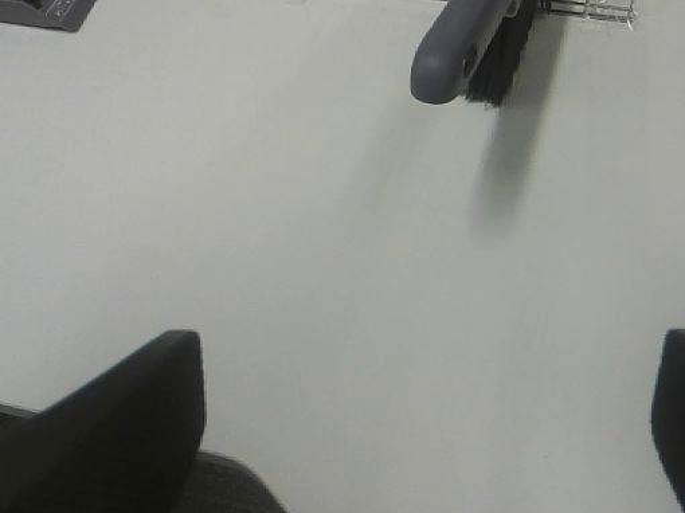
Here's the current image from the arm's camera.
L/R of the brush handle located at (449, 54) w.r.t. gripper ... right
Tool tip up/down in camera frame to the brush handle located at (449, 54) ... up
the brush handle located at (449, 54) forward offset from the gripper tips along the approach axis ... 227 mm
